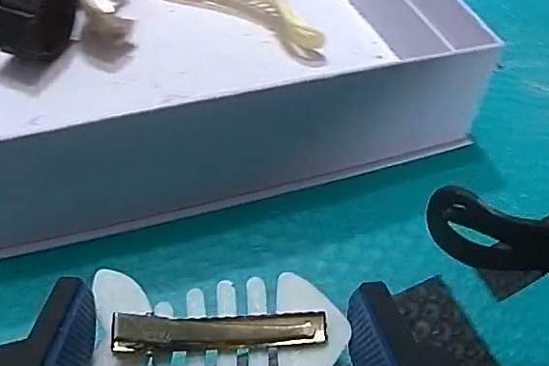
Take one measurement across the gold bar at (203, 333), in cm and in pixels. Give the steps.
Physical size: about 4.3 cm
Opposite edges: (112, 333), (325, 333)
Size in pixels = 325 - 112 = 213 px
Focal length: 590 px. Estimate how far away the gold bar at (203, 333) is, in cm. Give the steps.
Depth = focal length * physical size / size in pixels = 590 * 4.3 / 213 = 11.9 cm
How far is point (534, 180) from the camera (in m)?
0.249
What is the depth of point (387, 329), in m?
0.099
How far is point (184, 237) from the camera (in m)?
0.223
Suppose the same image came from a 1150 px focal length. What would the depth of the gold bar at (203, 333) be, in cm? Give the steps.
Depth = focal length * physical size / size in pixels = 1150 * 4.3 / 213 = 23.2 cm
